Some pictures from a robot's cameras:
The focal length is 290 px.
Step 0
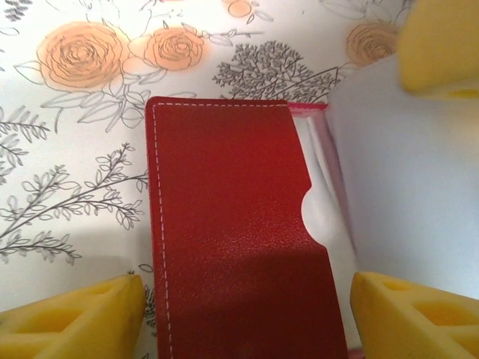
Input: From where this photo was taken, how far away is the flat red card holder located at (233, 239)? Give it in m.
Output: 0.097
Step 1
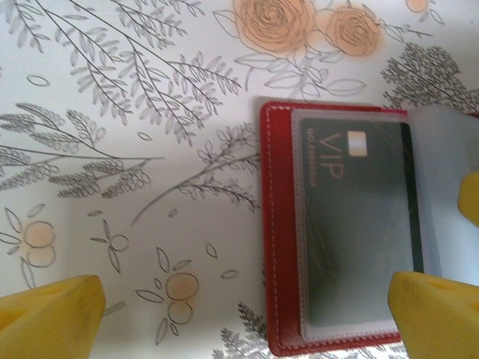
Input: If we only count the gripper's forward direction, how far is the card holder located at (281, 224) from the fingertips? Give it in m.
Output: 0.030
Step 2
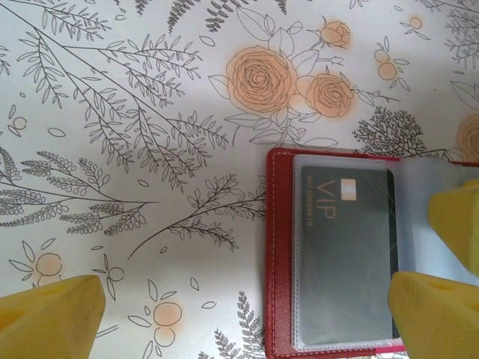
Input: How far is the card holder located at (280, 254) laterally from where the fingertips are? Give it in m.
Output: 0.017 right
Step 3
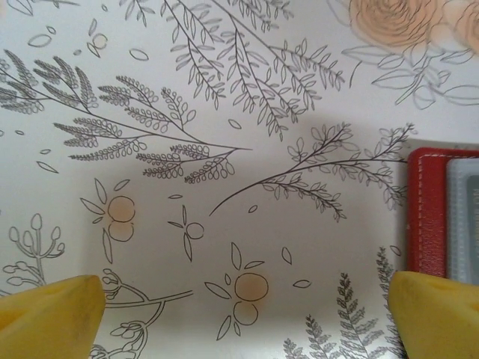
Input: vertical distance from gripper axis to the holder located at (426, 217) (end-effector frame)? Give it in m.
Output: 0.013 up
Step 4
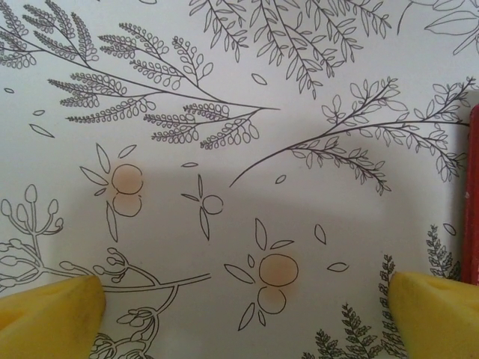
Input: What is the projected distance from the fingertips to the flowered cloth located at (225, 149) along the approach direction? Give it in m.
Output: 0.022
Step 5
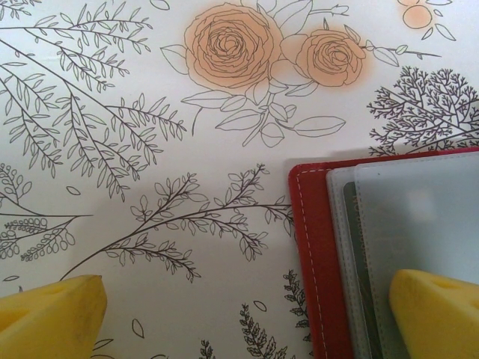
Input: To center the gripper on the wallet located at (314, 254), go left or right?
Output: right
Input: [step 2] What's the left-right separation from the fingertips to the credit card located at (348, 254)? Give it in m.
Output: 0.051 right
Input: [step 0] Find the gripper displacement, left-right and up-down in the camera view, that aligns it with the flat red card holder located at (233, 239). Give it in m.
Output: 0.005 left, then 0.012 up
